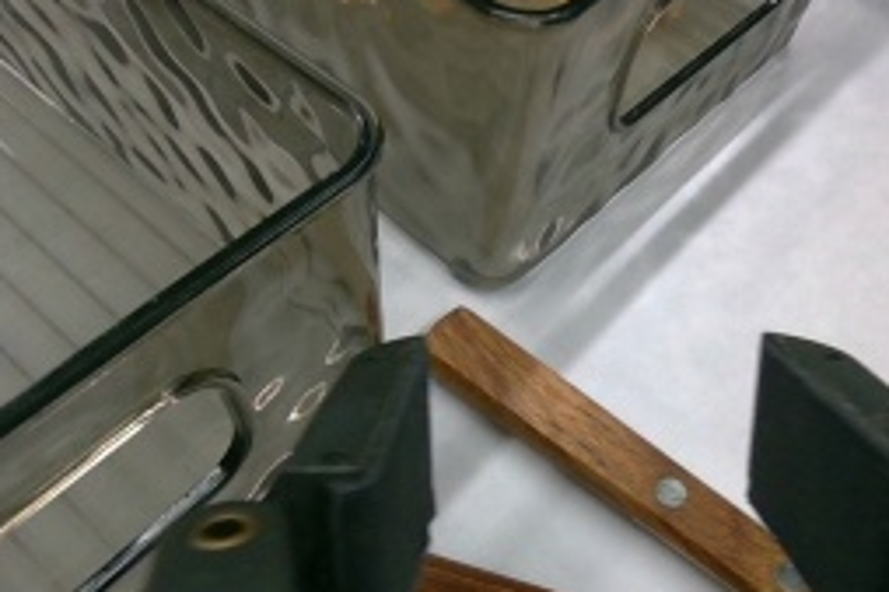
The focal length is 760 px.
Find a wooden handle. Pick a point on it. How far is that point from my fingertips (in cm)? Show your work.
Where the fingertips would meet: at (596, 391), depth ≈ 11.4 cm
Wooden handle: at (523, 397), depth ≈ 15.7 cm
Ahead = object depth - fingertip depth = 15.7 - 11.4 = 4.3 cm
Right of the fingertips ≈ -1.1 cm
Down from the fingertips ≈ 0.4 cm
Total distance = √(ahead² + right² + down²) = √(4.3² + (-1.1)² + 0.4²) = 4.5 cm
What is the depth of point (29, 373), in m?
0.155
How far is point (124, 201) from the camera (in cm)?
18.1
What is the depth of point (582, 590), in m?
0.149
